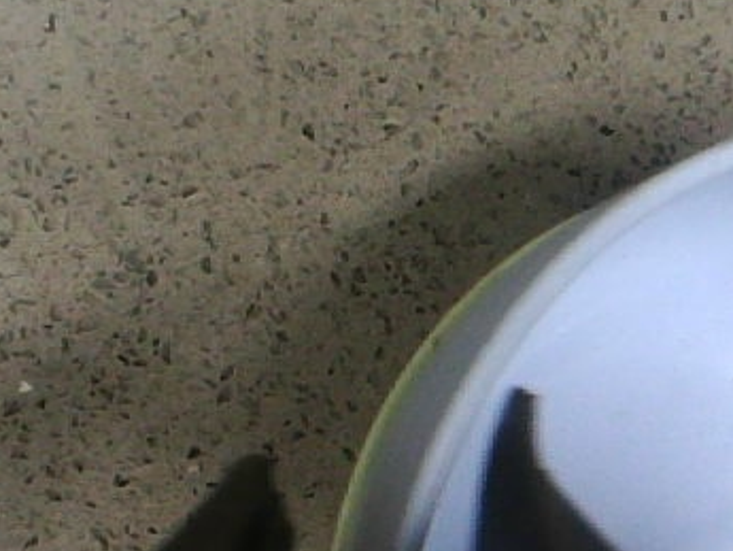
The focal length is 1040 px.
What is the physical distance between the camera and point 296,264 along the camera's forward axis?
202 mm

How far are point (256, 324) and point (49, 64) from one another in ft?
0.21

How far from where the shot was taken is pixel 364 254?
203mm

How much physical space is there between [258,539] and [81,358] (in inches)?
3.99

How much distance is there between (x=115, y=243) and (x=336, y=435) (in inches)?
2.18

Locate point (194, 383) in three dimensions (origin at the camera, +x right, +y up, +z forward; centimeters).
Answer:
(-3.2, -2.0, 19.6)

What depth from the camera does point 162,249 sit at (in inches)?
7.87

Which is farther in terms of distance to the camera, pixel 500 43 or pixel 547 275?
pixel 500 43

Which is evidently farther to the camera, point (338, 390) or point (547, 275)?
point (338, 390)

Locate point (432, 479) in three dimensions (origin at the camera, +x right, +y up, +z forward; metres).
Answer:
(0.007, -0.021, 0.105)

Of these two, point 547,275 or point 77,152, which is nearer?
point 547,275

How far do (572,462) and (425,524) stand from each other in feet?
0.19

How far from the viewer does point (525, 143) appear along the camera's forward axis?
21.0 centimetres

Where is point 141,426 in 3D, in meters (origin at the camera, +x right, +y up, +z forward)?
(-0.042, -0.028, 0.194)

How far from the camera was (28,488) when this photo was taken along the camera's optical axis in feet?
0.62

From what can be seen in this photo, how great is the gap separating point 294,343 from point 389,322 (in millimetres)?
19

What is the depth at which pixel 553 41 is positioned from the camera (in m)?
0.21

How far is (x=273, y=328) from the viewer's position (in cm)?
19.9

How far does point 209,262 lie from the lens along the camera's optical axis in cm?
20.0

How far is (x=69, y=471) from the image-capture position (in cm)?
19.1
